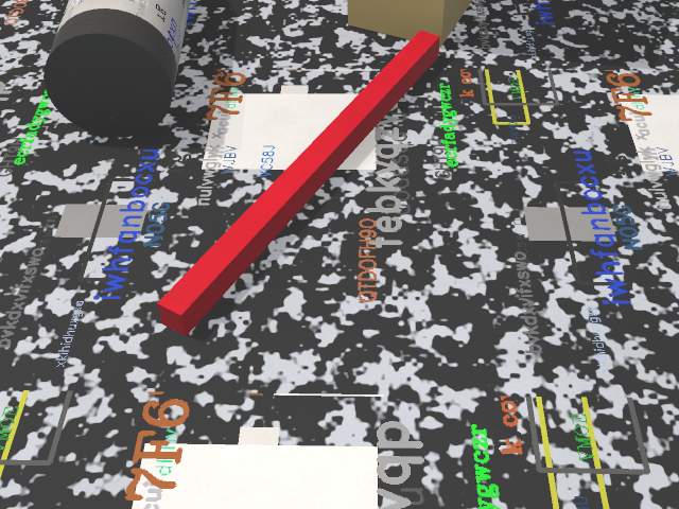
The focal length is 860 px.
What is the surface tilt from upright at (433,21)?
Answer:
0 deg
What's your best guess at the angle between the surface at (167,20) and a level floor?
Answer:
62 deg
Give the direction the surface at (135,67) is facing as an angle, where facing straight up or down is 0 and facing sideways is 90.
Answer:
90 deg
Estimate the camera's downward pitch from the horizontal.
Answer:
47 deg
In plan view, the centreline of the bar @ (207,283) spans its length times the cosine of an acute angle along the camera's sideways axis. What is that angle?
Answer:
59 deg
